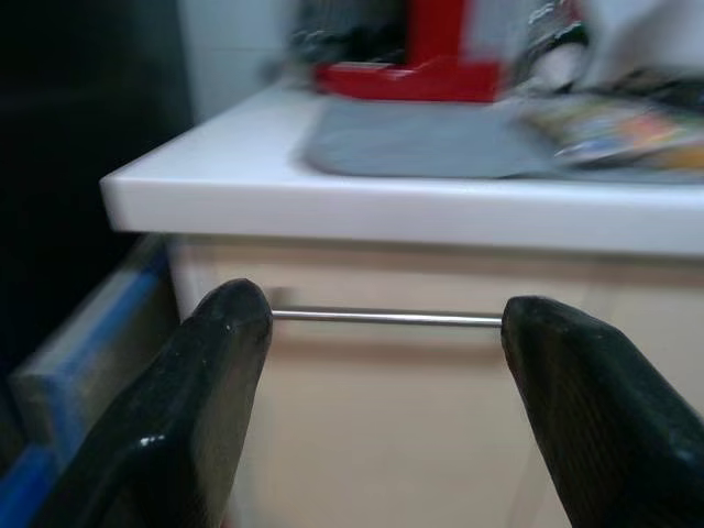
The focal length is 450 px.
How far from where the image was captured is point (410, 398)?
0.389 m

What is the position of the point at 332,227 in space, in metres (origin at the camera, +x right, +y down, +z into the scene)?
(-0.015, -0.024, 0.296)

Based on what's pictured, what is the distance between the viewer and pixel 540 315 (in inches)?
3.21

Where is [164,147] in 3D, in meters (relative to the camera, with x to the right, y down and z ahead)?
(-0.159, -0.096, 0.370)

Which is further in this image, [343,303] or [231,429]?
[343,303]

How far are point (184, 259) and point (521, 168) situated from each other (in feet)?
0.831

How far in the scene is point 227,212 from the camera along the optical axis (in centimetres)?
29.6

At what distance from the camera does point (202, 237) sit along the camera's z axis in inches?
12.50

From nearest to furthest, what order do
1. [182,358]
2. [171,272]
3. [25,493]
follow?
[182,358] → [25,493] → [171,272]

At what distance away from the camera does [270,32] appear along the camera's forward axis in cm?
83.7

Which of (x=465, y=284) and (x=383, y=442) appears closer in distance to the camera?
(x=465, y=284)

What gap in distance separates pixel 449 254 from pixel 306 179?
0.112 m

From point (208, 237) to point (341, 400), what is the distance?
0.185m

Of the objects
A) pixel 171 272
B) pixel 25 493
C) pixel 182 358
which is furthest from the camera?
pixel 171 272

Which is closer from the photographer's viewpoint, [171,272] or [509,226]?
[509,226]

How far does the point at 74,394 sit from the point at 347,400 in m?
0.209

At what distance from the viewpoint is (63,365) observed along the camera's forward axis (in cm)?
27.0

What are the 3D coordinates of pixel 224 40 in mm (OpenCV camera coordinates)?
(-248, -425, 843)

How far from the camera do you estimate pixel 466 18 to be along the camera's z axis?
552 millimetres

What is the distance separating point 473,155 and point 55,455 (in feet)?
1.176

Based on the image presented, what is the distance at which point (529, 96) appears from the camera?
0.668m

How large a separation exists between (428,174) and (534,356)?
23.4cm

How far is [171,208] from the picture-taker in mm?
297
